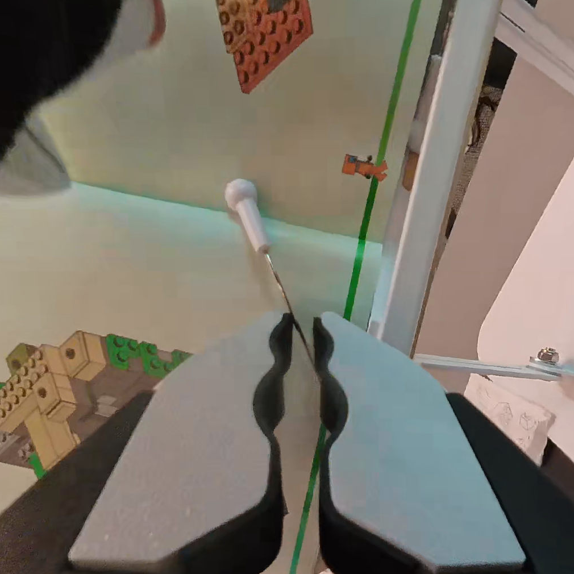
depth of pixel (433, 386)
(in inches) Pixel (433, 386) sits about 3.7 inches away.
Say the depth of pixel (498, 131). (in inches) Around 14.4 inches.
If I drew a straight line from pixel (470, 252) to pixel (498, 131), how long would it be, in inches? Just about 3.6 inches.
the depth at pixel (432, 477), in inches? 2.8 inches.
Work out whether pixel (358, 504) or pixel (562, 343) is the more distant one. Pixel (562, 343) lies farther out.
From this vantage point, how far off is pixel (520, 458), in inches? 2.9 inches or so.
